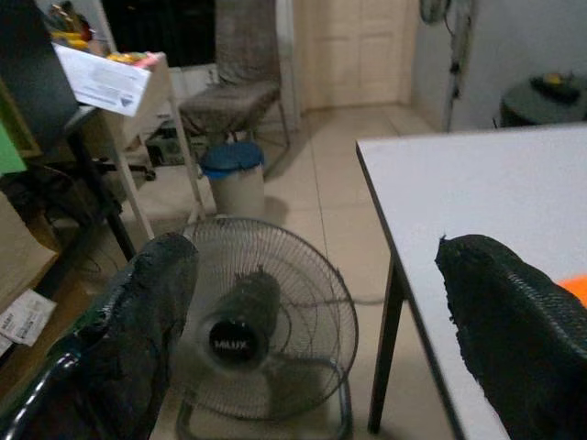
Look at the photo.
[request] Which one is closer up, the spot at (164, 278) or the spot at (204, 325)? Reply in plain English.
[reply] The spot at (164, 278) sits closer.
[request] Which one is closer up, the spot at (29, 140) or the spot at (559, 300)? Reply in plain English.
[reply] The spot at (559, 300) sits closer.
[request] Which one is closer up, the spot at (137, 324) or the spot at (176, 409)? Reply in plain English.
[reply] The spot at (137, 324) sits closer.
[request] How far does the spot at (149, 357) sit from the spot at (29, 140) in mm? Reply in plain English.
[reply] 526 mm or so.
